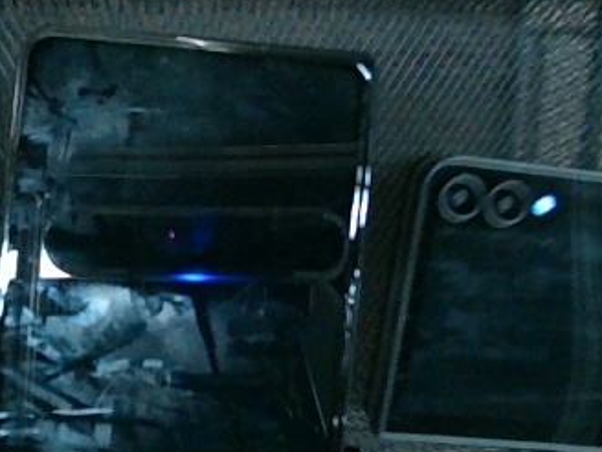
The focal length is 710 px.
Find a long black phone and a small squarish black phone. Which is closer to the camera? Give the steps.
Long black phone: pixel (177, 307), depth: about 14.0 cm
Small squarish black phone: pixel (514, 307), depth: about 19.7 cm
Comparison: 14.0 < 19.7
Answer: long black phone
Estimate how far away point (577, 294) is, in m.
0.197
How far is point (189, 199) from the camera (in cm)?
14.1
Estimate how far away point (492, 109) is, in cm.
19.4
